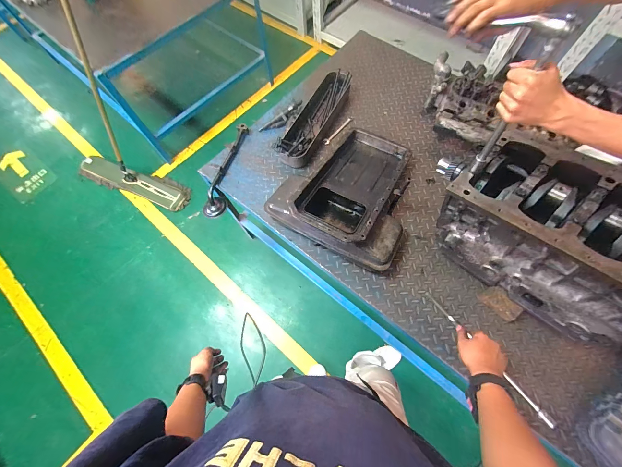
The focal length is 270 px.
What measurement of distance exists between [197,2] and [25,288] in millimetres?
1780

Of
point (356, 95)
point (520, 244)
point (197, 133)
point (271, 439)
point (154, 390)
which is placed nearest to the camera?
point (271, 439)

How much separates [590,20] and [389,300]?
142.4 centimetres

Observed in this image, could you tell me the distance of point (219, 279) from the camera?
59.67 inches

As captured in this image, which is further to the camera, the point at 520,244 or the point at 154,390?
the point at 154,390

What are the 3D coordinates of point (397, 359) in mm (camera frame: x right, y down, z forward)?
(404, 589, 1256)

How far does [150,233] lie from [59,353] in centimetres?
71.6

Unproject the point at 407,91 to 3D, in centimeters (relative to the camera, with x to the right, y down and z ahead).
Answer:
(39.2, -57.7, 108.7)

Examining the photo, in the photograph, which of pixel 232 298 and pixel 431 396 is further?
pixel 232 298

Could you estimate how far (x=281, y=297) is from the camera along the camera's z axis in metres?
1.461

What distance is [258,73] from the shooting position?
1.777 metres

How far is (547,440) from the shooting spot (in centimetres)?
64.4

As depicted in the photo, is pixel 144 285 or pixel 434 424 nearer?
pixel 434 424

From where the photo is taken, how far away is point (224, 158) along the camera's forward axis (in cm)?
101.2

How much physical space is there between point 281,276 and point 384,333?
2.037 feet

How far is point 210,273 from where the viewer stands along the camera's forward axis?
1.536 meters

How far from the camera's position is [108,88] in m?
1.242

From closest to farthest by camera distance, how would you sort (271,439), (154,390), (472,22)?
(271,439) → (472,22) → (154,390)

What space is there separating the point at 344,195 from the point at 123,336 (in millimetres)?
1372

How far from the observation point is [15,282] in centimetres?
145.3

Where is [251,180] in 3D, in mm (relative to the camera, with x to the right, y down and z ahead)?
(-219, -196, 991)

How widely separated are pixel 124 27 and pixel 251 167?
1.147 m

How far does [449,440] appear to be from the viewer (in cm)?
109.2
